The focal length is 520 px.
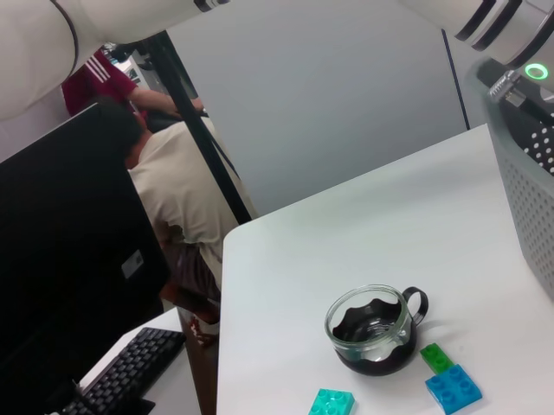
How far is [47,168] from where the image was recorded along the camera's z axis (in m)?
0.749

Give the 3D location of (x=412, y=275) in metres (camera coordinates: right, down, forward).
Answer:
(0.135, 0.067, 0.546)

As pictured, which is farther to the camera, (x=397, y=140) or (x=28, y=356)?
(x=397, y=140)

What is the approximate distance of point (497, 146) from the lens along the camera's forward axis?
401 millimetres

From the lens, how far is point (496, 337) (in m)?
0.437

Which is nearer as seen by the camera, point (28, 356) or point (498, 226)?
point (498, 226)

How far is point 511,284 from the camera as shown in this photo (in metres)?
0.479

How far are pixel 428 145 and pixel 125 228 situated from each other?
53.0cm

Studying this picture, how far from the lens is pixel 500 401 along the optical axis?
1.271 ft

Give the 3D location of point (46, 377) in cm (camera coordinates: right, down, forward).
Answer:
(-34.0, 24.1, 76.4)

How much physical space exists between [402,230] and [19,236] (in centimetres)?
50.5

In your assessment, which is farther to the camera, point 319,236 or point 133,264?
point 133,264

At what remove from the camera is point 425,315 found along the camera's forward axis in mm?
482

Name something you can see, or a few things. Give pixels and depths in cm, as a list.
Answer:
- monitor (70, 260): 79.2 cm

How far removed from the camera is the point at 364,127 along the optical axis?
2.868ft

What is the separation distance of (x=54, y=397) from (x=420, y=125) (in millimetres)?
707

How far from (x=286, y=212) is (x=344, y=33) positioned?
0.937ft

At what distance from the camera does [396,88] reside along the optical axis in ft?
2.765
